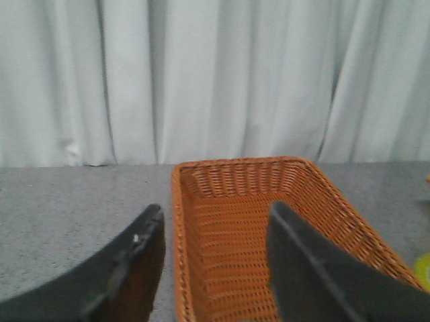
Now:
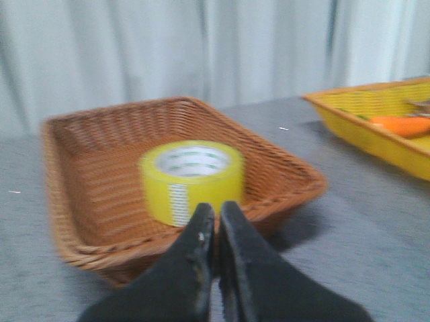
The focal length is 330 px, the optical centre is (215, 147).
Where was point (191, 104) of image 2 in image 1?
[303, 167]
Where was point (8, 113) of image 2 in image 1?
[147, 145]
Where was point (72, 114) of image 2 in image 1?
[199, 163]
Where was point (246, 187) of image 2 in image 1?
hidden
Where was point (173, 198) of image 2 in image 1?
hidden
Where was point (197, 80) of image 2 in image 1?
[313, 135]
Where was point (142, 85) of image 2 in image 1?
[259, 133]
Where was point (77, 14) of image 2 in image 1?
[217, 71]
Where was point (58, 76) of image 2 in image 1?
[191, 120]
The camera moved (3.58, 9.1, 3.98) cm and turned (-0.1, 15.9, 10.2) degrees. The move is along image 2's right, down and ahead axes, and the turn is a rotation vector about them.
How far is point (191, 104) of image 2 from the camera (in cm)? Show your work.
Same point in image 1: (303, 167)
Lens distortion: small
Without the rotation = (303, 167) rotated by (0.1, -15.9, -10.2) degrees = (212, 158)
Shift in y = 158 - 104 = 54 px
Pixels from centre = 158 - 147 = 11 px
Depth = (focal length × move down - pixels from centre × move ahead) / shift = (330 × 9.1 - 11 × 3.98) / 54 = (3003 - 43.78) / 54 = 2959.22 / 54 = 54.8 cm
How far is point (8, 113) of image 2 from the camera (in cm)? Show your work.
Same point in image 1: (147, 145)
Lens distortion: small
Without the rotation = (147, 145) rotated by (0.1, -15.9, -10.2) degrees = (44, 166)
Shift in y = 166 - 113 = 53 px
Pixels from centre = 166 - 147 = 19 px
Depth = (focal length × move down - pixels from centre × move ahead) / shift = (330 × 9.1 - 19 × 3.98) / 53 = (3003 - 75.62) / 53 = 2927.38 / 53 = 55.2 cm
